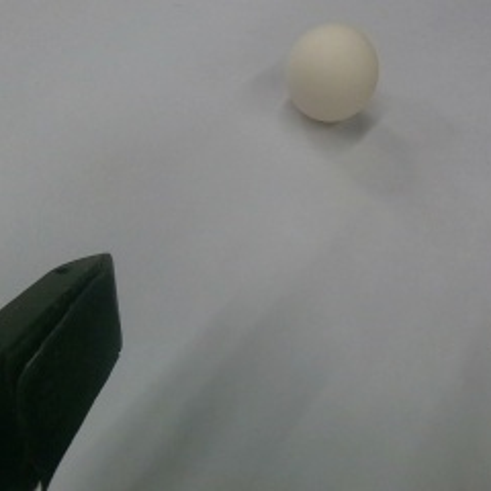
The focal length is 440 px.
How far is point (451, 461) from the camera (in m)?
0.13
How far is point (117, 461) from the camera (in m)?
0.12
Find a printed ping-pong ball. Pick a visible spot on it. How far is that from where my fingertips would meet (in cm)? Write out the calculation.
Where the fingertips would meet: at (306, 271), depth ≈ 11.2 cm
Printed ping-pong ball: at (334, 66), depth ≈ 17.3 cm
Forward = object depth - fingertip depth = 17.3 - 11.2 = 6.1 cm
Right of the fingertips ≈ 1.7 cm
Down from the fingertips ≈ -7.7 cm
Distance = √(forward² + right² + down²) = √(6.1² + 1.7² + (-7.7)²) = 10.0 cm
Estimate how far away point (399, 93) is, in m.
0.22
